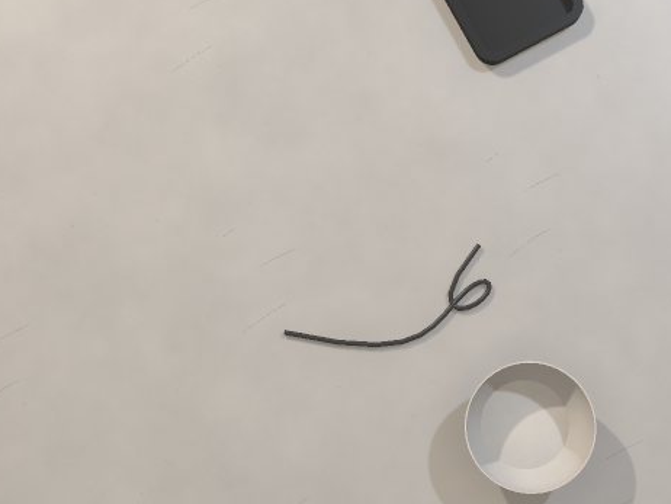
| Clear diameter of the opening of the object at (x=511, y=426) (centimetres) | 9.8 |
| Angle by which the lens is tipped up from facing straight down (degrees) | 8 |
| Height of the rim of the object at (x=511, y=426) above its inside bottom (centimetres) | 2.8 |
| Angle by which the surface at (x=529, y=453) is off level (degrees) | 0 |
